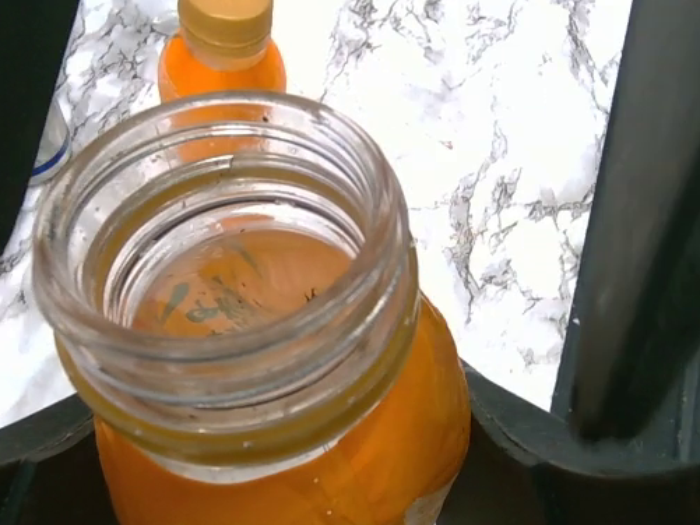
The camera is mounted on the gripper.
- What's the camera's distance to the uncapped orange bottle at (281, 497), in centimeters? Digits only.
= 7
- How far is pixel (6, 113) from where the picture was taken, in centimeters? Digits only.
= 8
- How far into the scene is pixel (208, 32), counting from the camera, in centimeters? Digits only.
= 23
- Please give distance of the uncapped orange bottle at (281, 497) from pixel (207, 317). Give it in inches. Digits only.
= 1
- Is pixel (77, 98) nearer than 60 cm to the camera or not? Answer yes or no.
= Yes
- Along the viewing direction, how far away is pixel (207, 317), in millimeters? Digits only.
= 76
